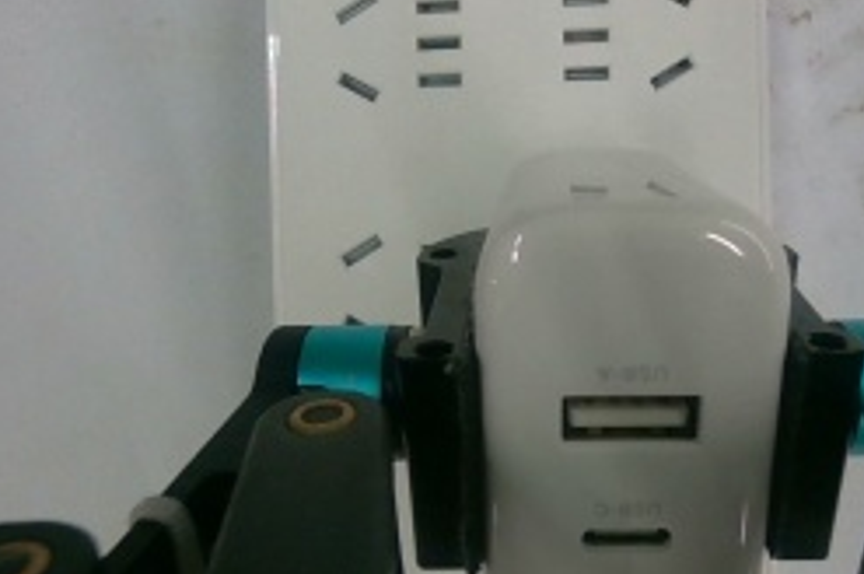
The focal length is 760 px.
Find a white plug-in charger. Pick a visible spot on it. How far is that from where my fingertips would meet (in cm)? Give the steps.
Where the fingertips would meet: at (597, 379), depth ≈ 11.2 cm
White plug-in charger: at (634, 271), depth ≈ 8.0 cm
Forward = object depth - fingertip depth = 8.0 - 11.2 = -3.2 cm
Right of the fingertips ≈ 0.1 cm
Down from the fingertips ≈ -1.3 cm
Straight-line distance = sqrt(forward^2 + right^2 + down^2) = sqrt((-3.2)^2 + 0.1^2 + (-1.3)^2) = 3.5 cm
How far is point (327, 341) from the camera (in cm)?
8.8
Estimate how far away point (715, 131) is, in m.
0.127
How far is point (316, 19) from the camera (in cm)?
13.2
